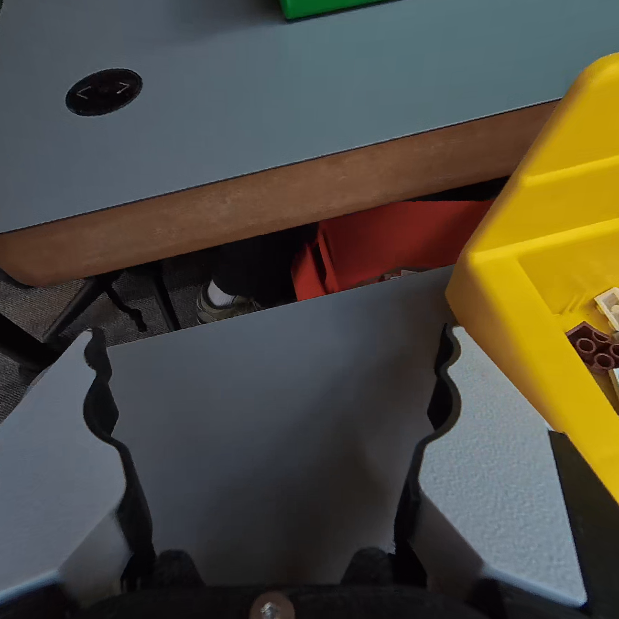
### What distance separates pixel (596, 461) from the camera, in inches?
I'd estimate 3.9 in.

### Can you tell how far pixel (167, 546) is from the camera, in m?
Approximately 0.133 m.

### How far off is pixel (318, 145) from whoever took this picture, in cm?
That's 15.1 cm.

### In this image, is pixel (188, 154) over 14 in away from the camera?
no

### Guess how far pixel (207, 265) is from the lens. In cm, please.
Maybe 106.6 cm.

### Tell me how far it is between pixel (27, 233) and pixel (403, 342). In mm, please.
It's about 156 mm.

